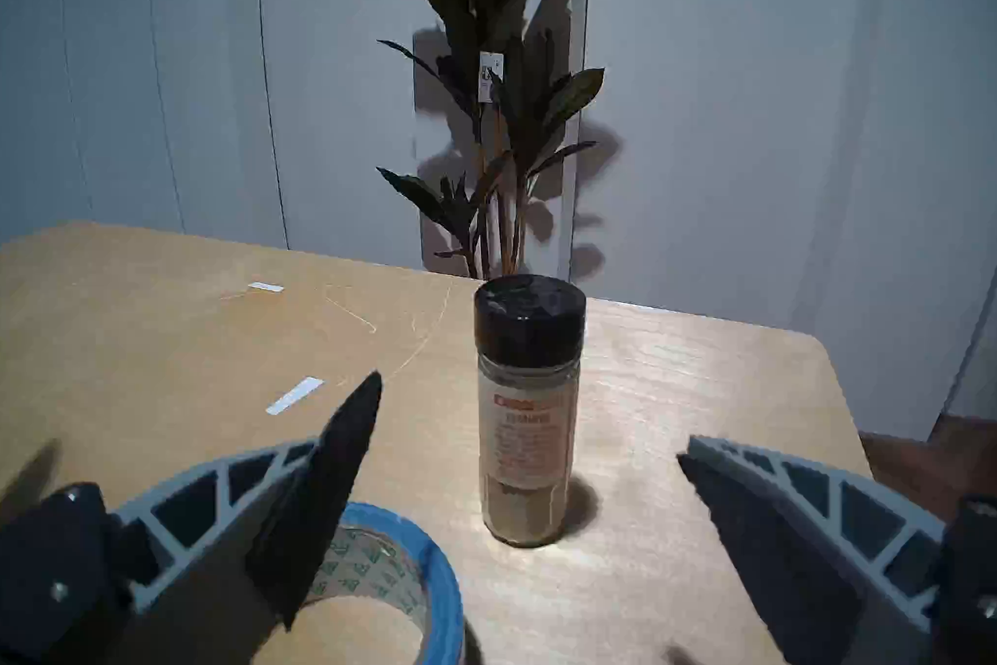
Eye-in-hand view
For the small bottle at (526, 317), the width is 3.8 centimeters.
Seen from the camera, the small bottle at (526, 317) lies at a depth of 16.1 centimeters.
